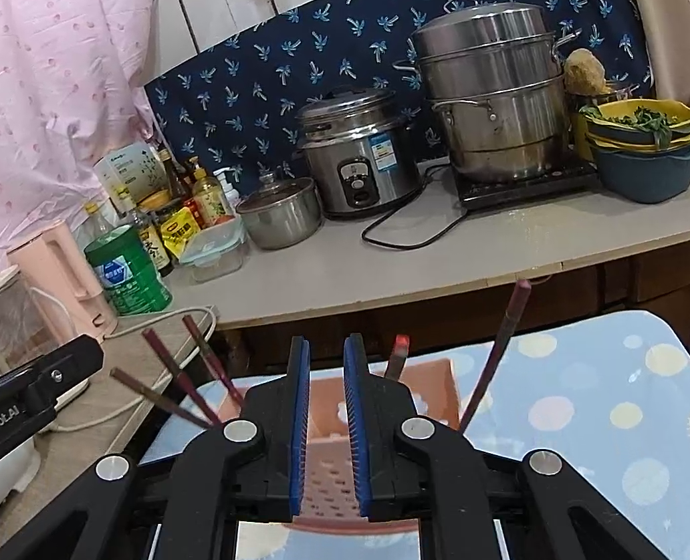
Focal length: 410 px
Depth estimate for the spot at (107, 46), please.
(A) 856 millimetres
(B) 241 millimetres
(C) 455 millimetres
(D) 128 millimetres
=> (A) 856 millimetres
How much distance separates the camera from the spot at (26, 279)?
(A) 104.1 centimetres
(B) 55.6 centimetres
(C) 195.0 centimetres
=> (B) 55.6 centimetres
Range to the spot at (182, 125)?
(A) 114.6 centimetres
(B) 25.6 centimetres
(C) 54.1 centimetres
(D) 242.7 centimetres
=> (A) 114.6 centimetres
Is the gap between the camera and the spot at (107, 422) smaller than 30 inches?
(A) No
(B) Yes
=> (B) Yes
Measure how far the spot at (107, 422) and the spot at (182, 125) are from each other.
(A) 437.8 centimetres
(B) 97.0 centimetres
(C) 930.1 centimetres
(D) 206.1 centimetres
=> (B) 97.0 centimetres
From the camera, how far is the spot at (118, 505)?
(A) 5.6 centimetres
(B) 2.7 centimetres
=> (A) 5.6 centimetres
